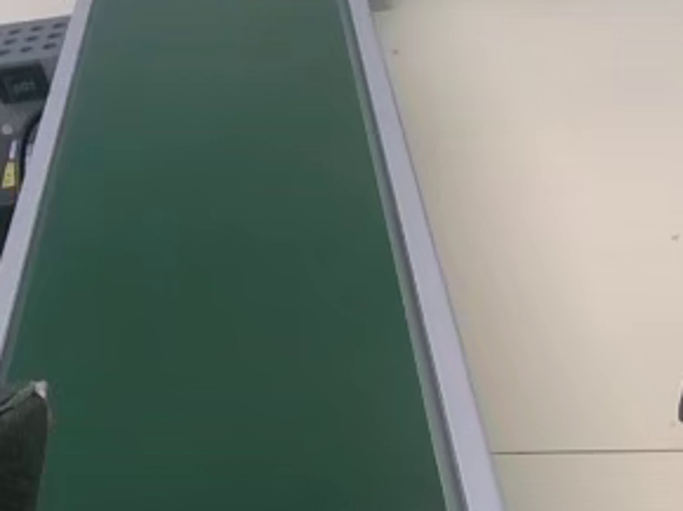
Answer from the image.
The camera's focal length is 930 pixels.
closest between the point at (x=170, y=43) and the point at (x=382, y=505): the point at (x=382, y=505)
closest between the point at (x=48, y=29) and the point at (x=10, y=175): the point at (x=10, y=175)
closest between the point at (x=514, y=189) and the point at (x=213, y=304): the point at (x=213, y=304)
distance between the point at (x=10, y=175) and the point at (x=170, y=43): 7.7 centimetres
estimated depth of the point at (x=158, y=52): 30.8 centimetres
